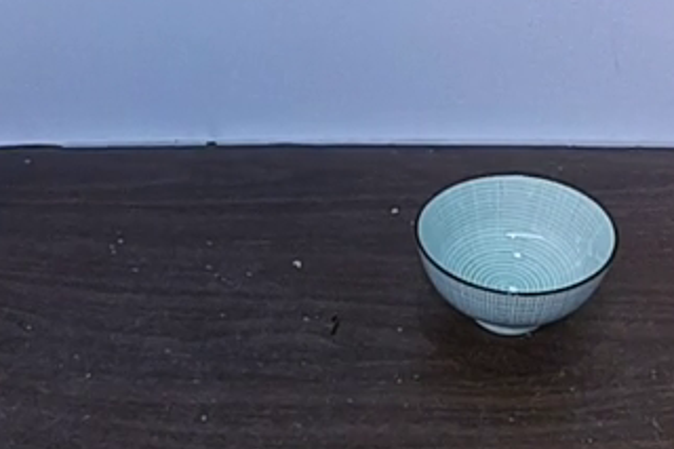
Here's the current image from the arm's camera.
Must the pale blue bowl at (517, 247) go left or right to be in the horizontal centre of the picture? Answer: Left
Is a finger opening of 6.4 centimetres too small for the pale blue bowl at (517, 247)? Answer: Yes
